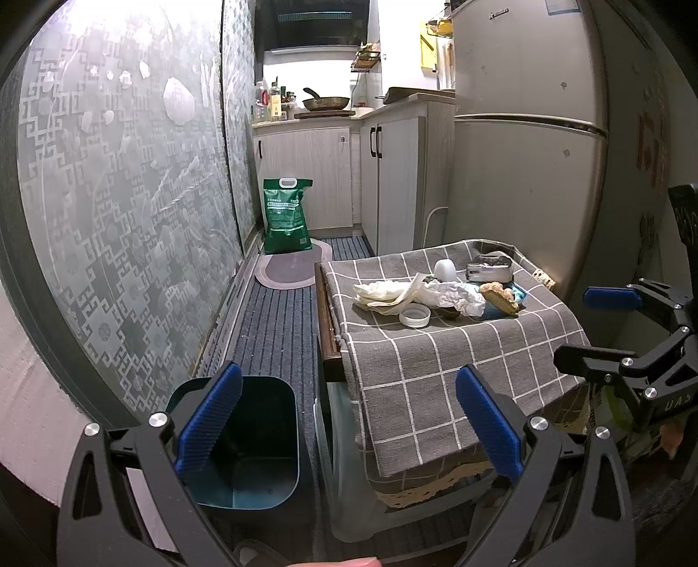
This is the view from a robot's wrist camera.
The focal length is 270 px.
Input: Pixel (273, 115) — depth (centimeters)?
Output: 124.2
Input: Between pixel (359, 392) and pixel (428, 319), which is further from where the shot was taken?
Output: pixel (428, 319)
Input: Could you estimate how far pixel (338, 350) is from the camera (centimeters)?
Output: 21.3
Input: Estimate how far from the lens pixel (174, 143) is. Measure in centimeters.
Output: 49.3
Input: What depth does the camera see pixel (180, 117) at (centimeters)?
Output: 49.5
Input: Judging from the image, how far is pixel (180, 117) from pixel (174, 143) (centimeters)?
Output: 9.0
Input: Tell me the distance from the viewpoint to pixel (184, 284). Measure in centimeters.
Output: 58.4
